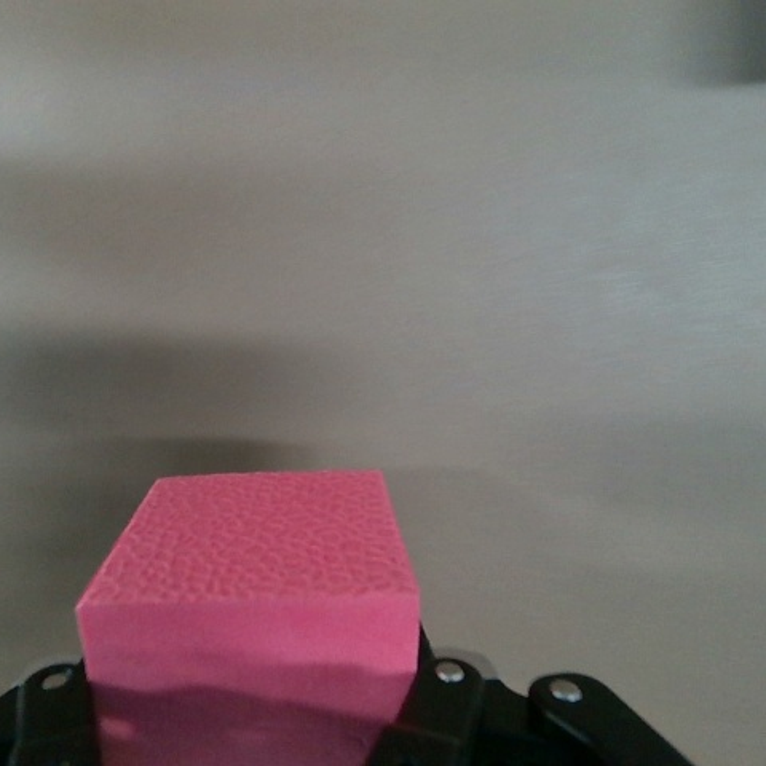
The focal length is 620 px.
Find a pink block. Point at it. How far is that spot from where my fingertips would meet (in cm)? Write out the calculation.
Where the fingertips would meet: at (269, 610), depth: about 16.4 cm
Pink block: at (248, 615), depth: about 10.2 cm
Forward = object depth - fingertip depth = 10.2 - 16.4 = -6.2 cm
Right of the fingertips: about 0.1 cm
Down from the fingertips: about -2.2 cm
Straight-line distance = sqrt(forward^2 + right^2 + down^2) = sqrt((-6.2)^2 + 0.1^2 + (-2.2)^2) = 6.6 cm
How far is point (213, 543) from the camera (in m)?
0.122
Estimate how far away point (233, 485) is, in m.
0.151
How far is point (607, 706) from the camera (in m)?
0.102
